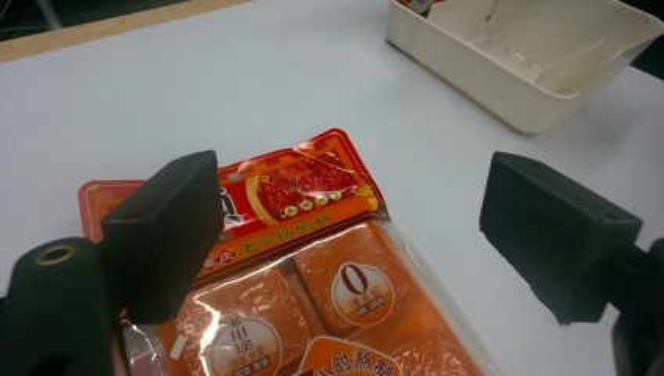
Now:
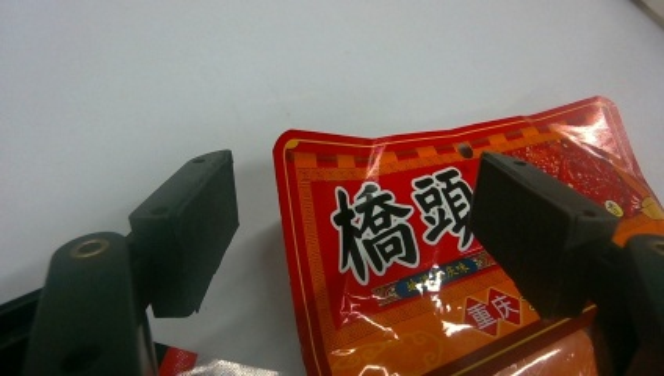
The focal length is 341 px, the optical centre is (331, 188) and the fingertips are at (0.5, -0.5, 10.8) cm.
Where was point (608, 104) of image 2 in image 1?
[341, 132]
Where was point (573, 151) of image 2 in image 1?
[317, 164]
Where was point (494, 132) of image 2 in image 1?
[258, 162]
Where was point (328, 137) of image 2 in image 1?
[124, 182]
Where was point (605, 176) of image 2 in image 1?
[338, 176]
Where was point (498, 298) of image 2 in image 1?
[225, 253]
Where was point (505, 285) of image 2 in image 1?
[234, 246]
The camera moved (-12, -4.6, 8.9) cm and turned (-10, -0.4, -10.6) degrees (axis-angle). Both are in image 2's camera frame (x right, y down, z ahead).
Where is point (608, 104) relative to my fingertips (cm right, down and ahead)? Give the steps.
Same point in image 1: (341, 132)
Lens distortion: small
Corrected for the turn = (341, 132) rotated by (10, 0.4, 10.6) degrees = (360, 72)
Parallax in x = 360 - 608 = -248 px
Pixels from centre = 360 - 331 = 29 px
Depth = (focal length × move right - pixels from centre × move ahead) / parallax = (341 × (-12) - 29 × 8.9) / (-248) = (-4092 - 258.1) / (-248) = -4350.1 / (-248) = 17.5 cm
Right of the camera ≈ 14.4 cm
Down from the camera ≈ -4.4 cm
From the fingertips = (right, down, depth) - fingertips = (14.4, -4.4, 17.5) - (0.5, -0.5, 10.8) = (13.9, -3.9, 6.7) cm
Between the fingers? no
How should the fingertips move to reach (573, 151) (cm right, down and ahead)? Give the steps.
Same point in image 1: (317, 164)
Lens distortion: small
Corrected for the turn = (317, 164) rotated by (10, 0.4, 10.6) degrees = (329, 101)
Parallax in x = 329 - 573 = -244 px
Pixels from centre = 329 - 331 = -2 px
Depth = (focal length × move right - pixels from centre × move ahead) / parallax = (341 × (-12) - (-2) × 8.9) / (-244) = (-4092 - (-17.8)) / (-244) = -4074.2 / (-244) = 16.7 cm
Right of the camera = (x - centre x) × depth / focal length = (573 - 331) × 16.7 / 341 = 11.9 cm
Down from the camera = (y - centre y) × depth / focal length = (151 - 188) × 16.7 / 341 = -1.8 cm
From the fingertips = (right, down, depth) - fingertips = (11.9, -1.8, 16.7) - (0.5, -0.5, 10.8) = (11.4, -1.3, 5.9) cm
Between the fingers? no
